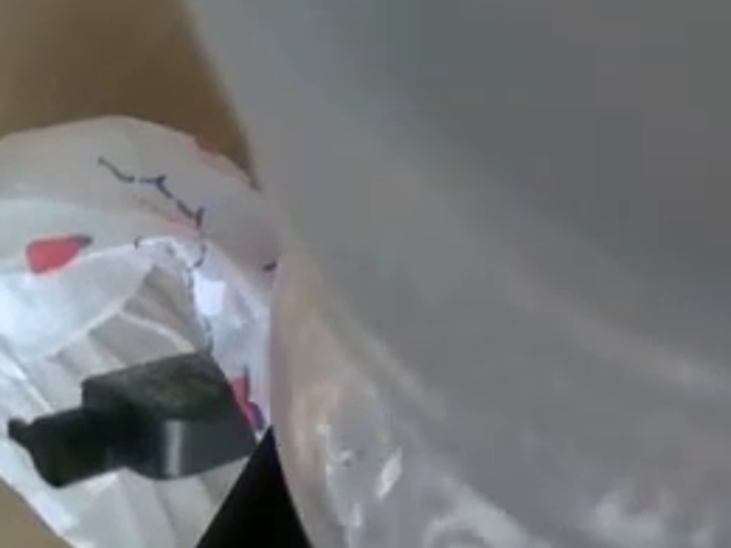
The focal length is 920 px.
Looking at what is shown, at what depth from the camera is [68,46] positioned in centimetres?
59.8

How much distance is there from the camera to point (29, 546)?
0.692 metres

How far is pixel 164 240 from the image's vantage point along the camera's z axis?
0.426 m

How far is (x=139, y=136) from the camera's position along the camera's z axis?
49.1 centimetres

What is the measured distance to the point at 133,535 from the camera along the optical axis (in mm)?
567

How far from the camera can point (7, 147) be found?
483 millimetres

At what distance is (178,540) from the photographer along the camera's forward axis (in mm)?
549
